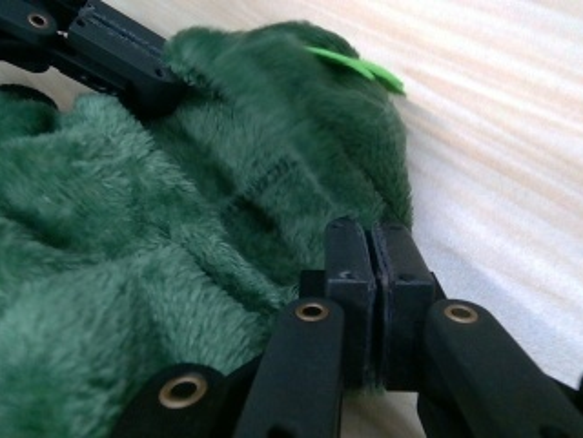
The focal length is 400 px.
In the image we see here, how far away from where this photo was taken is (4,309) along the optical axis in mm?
78

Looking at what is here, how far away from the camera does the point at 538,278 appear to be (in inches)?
4.42

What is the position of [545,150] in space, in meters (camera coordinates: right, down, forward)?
(0.088, -0.024, 0.130)

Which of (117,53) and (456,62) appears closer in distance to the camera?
(117,53)

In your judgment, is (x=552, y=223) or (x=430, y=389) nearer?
(x=430, y=389)

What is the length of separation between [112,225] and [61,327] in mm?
25

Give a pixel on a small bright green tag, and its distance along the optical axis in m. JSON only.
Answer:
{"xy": [357, 68], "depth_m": 0.106}

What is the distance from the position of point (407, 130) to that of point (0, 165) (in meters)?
0.12

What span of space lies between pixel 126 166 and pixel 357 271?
0.06 meters

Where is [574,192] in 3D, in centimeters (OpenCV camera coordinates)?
(9.2, -0.9, 12.1)

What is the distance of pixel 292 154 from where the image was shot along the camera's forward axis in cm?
9.3

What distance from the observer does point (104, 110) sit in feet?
0.33

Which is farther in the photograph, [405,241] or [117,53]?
[117,53]

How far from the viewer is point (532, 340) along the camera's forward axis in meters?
0.11

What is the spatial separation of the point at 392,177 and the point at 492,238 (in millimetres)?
46

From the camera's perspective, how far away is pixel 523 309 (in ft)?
0.36

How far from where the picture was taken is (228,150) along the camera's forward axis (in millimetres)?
107

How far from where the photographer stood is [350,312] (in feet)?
0.24
